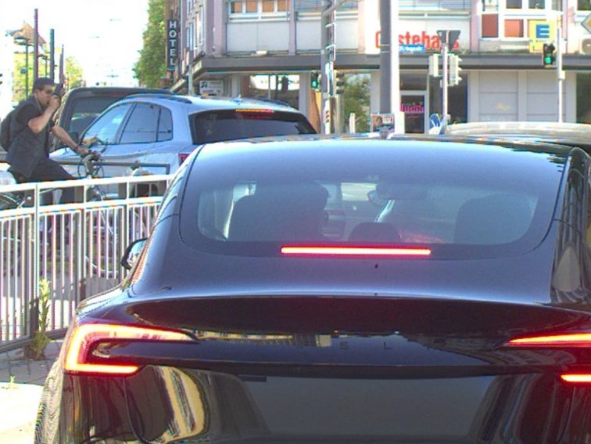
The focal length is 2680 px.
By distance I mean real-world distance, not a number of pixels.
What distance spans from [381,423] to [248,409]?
16.9 inches

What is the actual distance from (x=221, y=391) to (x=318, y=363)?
261 millimetres

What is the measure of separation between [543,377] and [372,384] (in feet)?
1.44

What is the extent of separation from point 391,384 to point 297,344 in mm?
263

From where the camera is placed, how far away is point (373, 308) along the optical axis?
6.89 meters

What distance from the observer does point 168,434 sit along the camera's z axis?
701cm

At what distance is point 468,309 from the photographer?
22.5ft

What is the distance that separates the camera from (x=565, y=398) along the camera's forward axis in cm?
683

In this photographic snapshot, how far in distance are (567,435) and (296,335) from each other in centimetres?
74

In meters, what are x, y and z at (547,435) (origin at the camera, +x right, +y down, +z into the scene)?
(0.65, 0.54, 6.88)

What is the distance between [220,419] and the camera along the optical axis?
6900 mm

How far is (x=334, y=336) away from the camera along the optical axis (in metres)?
6.93

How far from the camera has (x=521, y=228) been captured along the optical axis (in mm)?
7527

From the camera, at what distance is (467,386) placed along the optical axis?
6846 mm

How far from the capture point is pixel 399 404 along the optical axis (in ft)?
22.5

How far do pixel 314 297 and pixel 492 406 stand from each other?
552 millimetres

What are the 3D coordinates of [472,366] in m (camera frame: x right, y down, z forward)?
(0.45, 0.37, 6.87)

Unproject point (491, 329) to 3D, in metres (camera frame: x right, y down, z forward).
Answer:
(0.50, 0.27, 6.90)
